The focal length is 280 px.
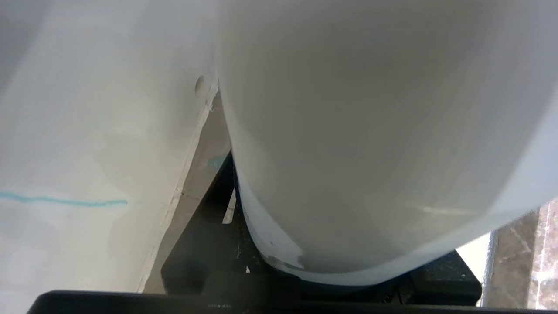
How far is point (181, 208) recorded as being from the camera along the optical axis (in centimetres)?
26.3

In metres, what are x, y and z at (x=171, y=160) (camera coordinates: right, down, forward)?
(-0.092, 0.004, 0.235)

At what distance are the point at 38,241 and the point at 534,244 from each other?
355 millimetres

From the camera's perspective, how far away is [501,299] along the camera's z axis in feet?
0.821

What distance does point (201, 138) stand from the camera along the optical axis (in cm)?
27.9

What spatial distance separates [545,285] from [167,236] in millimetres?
325

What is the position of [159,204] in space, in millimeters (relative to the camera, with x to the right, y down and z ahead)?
(-102, 41, 235)

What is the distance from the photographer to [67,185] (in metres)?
0.141

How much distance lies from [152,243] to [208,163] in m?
0.086

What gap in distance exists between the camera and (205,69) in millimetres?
253

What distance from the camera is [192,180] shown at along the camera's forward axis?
0.269 metres

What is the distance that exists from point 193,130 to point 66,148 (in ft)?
0.428

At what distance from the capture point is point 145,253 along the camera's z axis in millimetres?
237

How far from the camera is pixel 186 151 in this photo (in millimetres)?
259

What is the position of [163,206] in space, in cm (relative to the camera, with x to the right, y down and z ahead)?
(-10.2, 4.5, 24.3)

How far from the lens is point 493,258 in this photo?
0.267m

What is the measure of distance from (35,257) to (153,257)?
0.409 ft
